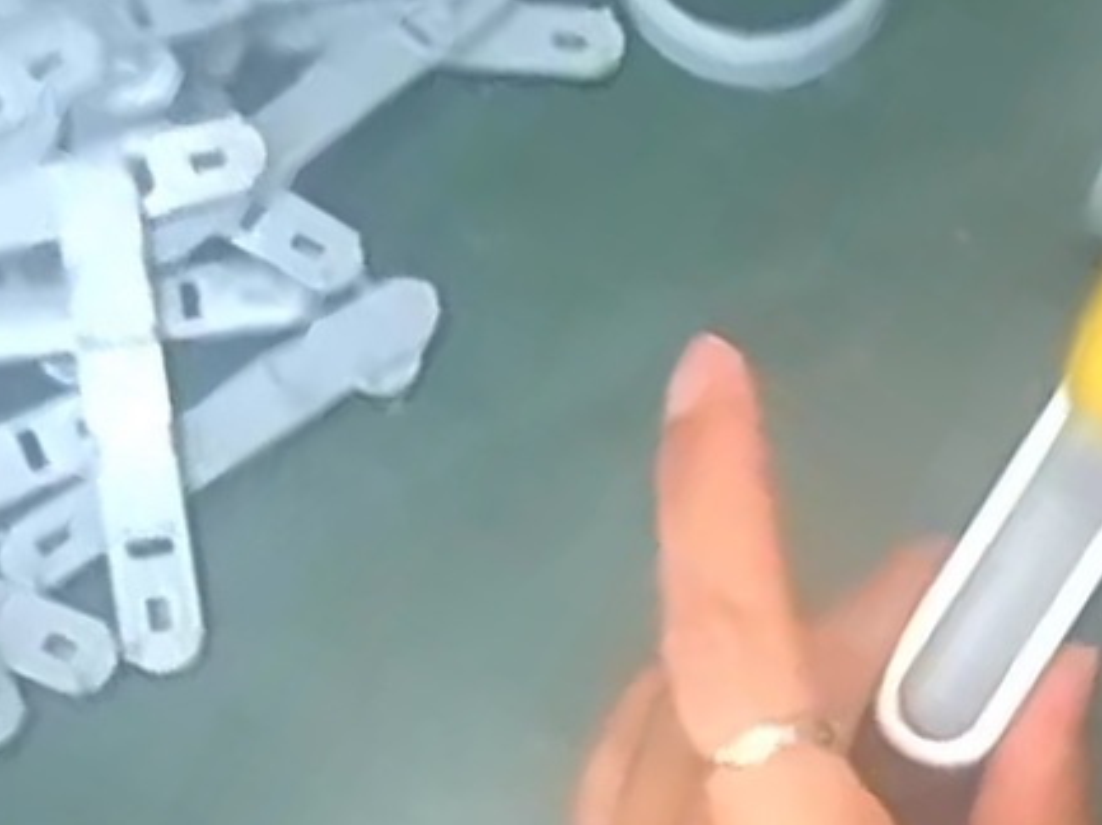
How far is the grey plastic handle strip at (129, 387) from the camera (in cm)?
35.6
